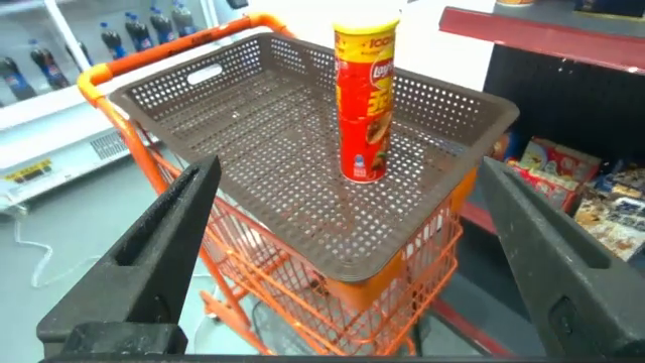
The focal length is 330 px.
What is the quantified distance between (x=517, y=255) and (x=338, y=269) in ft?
0.755

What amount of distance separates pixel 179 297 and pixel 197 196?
31 mm

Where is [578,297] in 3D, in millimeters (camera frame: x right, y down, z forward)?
(60, 26, 77)

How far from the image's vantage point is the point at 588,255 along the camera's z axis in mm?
83

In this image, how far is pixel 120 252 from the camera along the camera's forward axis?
0.268 feet

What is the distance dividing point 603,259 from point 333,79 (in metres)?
0.573

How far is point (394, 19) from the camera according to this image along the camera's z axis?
32.5 centimetres

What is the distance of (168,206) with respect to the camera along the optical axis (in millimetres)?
98

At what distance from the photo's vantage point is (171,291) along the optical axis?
88mm

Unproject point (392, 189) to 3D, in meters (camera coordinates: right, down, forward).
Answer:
(0.096, 0.002, 0.457)

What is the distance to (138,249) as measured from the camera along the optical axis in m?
0.085

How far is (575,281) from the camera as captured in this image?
0.078 metres

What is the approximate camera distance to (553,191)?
0.685 m

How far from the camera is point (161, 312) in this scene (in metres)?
0.083

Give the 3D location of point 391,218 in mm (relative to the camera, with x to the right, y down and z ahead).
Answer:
(87, 39, 419)
